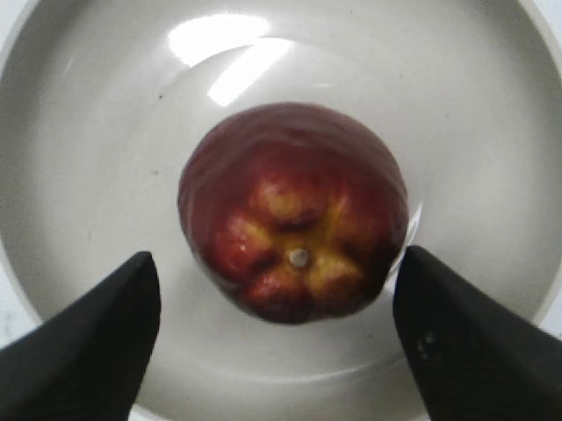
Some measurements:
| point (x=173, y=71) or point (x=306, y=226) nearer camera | point (x=306, y=226) |
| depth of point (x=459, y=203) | 170 mm |
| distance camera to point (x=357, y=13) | 150 mm |
